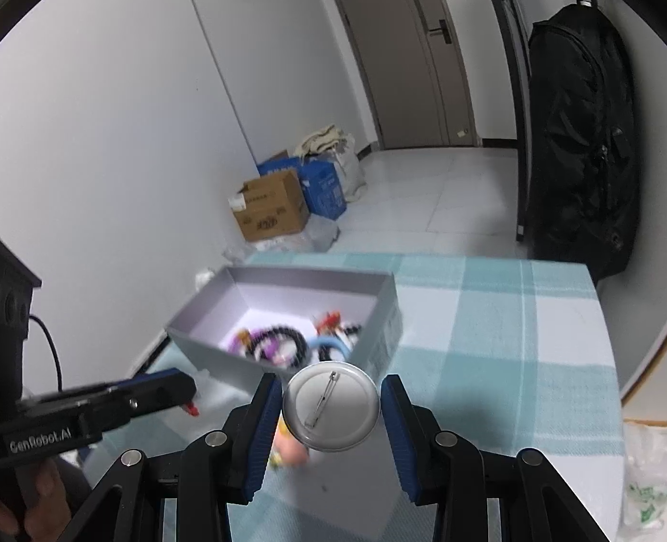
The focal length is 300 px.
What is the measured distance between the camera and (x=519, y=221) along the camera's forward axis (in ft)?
2.880

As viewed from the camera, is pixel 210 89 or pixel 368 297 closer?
pixel 368 297

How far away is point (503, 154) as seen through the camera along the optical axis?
5.821 feet

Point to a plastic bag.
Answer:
(650, 480)

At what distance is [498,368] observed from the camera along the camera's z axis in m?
0.179

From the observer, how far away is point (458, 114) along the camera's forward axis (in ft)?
6.321

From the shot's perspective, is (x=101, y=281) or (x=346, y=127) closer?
(x=101, y=281)

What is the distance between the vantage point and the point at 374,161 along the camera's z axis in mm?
2191

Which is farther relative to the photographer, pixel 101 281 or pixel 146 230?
pixel 146 230

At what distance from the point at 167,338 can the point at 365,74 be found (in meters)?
2.328

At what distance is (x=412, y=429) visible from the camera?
7.6cm

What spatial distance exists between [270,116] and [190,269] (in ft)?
2.887

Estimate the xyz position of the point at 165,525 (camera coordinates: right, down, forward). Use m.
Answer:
(-0.127, 0.182, 0.128)

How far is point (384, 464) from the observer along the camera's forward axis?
0.150m

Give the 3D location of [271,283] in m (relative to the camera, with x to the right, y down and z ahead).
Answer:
(-0.058, 0.012, 0.275)

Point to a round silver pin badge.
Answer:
(332, 412)

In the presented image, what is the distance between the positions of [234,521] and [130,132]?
1106mm

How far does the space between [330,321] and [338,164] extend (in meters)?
1.317

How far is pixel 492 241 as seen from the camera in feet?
3.263

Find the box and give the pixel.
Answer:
(210, 343)
